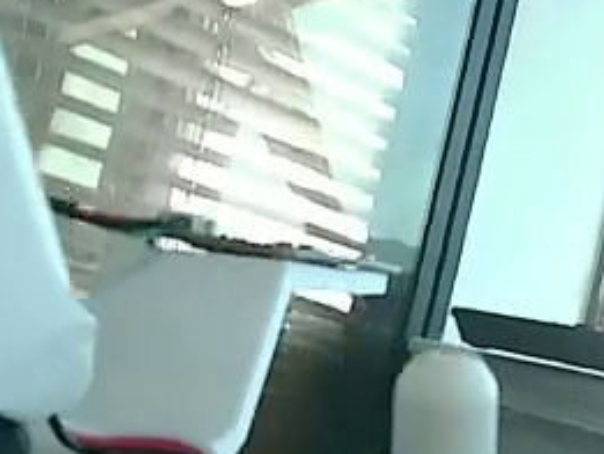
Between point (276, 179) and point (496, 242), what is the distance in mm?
156

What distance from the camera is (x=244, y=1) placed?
0.649 m

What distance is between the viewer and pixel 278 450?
2.172ft

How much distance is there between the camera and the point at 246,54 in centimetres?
65.1

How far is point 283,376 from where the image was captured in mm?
663

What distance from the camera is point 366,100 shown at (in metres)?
0.691

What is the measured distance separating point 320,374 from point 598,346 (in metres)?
0.201

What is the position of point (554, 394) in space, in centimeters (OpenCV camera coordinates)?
(14.1, 9.5, 57.5)

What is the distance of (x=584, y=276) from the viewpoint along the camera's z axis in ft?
2.439

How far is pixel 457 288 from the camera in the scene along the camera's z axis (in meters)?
0.687

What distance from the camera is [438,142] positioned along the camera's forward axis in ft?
2.342

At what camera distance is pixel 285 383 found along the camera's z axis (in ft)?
2.180

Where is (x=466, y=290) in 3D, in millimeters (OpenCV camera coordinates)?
(108, 42, 690)

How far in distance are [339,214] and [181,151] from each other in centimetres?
10.9

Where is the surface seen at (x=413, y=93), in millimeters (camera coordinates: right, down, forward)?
(74, -90, 707)
